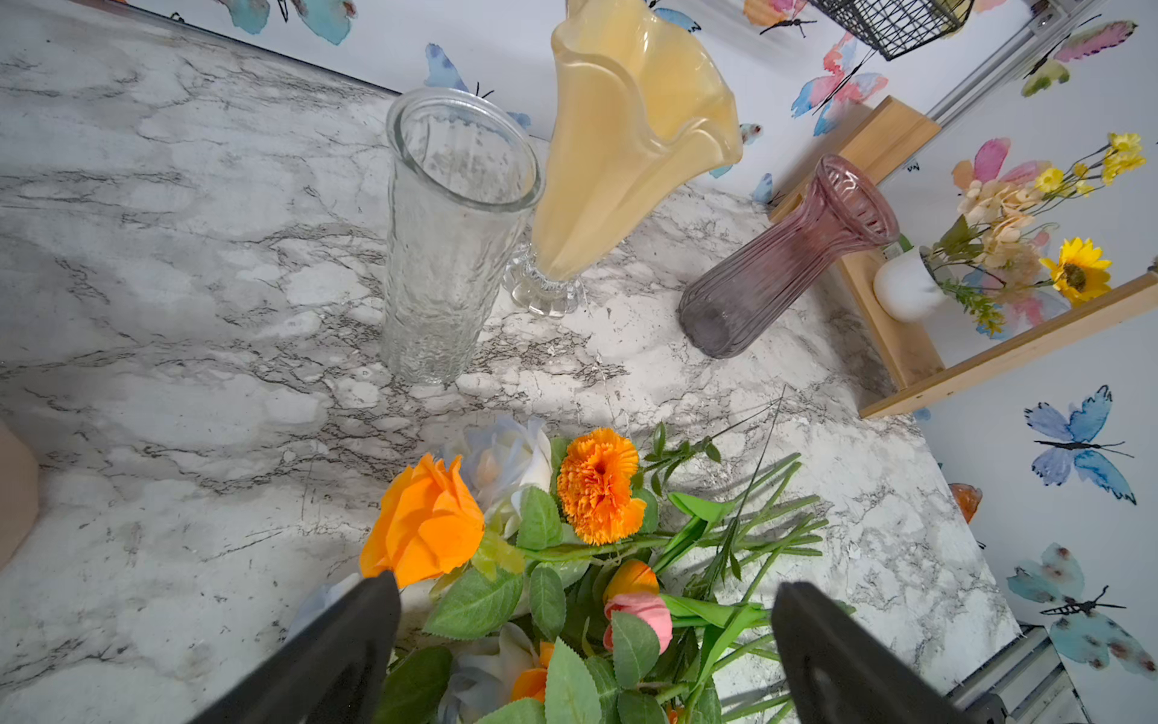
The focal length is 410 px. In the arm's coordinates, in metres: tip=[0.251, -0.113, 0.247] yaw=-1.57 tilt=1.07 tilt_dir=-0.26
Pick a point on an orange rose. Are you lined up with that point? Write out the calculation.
Orange rose: pixel (424, 539)
Spot straight below the gripper: (458, 616)
Offset right in the picture ≈ -0.026 m
Offset up in the picture ≈ 0.030 m
Picture right, in the arm's axes = (cos(yaw), sin(yaw)) = (cos(-1.57), sin(-1.57)) = (0.001, -1.000)
Picture up, in the arm's axes = (-sin(yaw), cos(yaw)) = (1.000, 0.001)
Move = offset right × picture right + offset up × picture up = -0.026 × (0.001, -1.000) + 0.030 × (1.000, 0.001) = (0.030, 0.026) m
New position = tip + move = (0.251, -0.113) + (0.030, 0.026) = (0.281, -0.087) m
Length of the move = √(0.030² + 0.026²) = 0.040 m
Lined up (within 0.02 m)? 0.040 ≥ 0.02, so no
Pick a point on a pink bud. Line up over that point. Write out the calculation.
Pink bud: pixel (641, 604)
Spot straight below the gripper: (458, 616)
Offset right in the picture ≈ 0.106 m
Offset up in the picture ≈ 0.007 m
Picture right, in the arm's axes = (cos(yaw), sin(yaw)) = (cos(-1.57), sin(-1.57)) = (0.001, -1.000)
Picture up, in the arm's axes = (-sin(yaw), cos(yaw)) = (1.000, 0.001)
Move = offset right × picture right + offset up × picture up = 0.106 × (0.001, -1.000) + 0.007 × (1.000, 0.001) = (0.007, -0.106) m
New position = tip + move = (0.251, -0.113) + (0.007, -0.106) = (0.258, -0.219) m
Length of the move = √(0.007² + (-0.106)²) = 0.106 m
Lined up already (within 0.02 m)? 0.106 ≥ 0.02, so no
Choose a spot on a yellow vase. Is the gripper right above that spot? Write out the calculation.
Yellow vase: pixel (645, 119)
Spot straight below the gripper: (458, 616)
Offset right in the picture ≈ 0.038 m
Offset up in the picture ≈ 0.221 m
Picture right, in the arm's axes = (cos(yaw), sin(yaw)) = (cos(-1.57), sin(-1.57)) = (0.001, -1.000)
Picture up, in the arm's axes = (-sin(yaw), cos(yaw)) = (1.000, 0.001)
Move = offset right × picture right + offset up × picture up = 0.038 × (0.001, -1.000) + 0.221 × (1.000, 0.001) = (0.221, -0.038) m
New position = tip + move = (0.251, -0.113) + (0.221, -0.038) = (0.472, -0.151) m
Length of the move = √(0.221² + (-0.038)²) = 0.224 m
Lined up (within 0.02 m)? 0.224 ≥ 0.02, so no
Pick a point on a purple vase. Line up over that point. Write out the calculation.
Purple vase: pixel (842, 219)
Spot straight below the gripper: (458, 616)
Offset right in the picture ≈ 0.245 m
Offset up in the picture ≈ 0.268 m
Picture right, in the arm's axes = (cos(yaw), sin(yaw)) = (cos(-1.57), sin(-1.57)) = (0.001, -1.000)
Picture up, in the arm's axes = (-sin(yaw), cos(yaw)) = (1.000, 0.001)
Move = offset right × picture right + offset up × picture up = 0.245 × (0.001, -1.000) + 0.268 × (1.000, 0.001) = (0.268, -0.245) m
New position = tip + move = (0.251, -0.113) + (0.268, -0.245) = (0.519, -0.358) m
Length of the move = √(0.268² + (-0.245)²) = 0.363 m
Lined up already (within 0.02 m)? 0.363 ≥ 0.02, so no
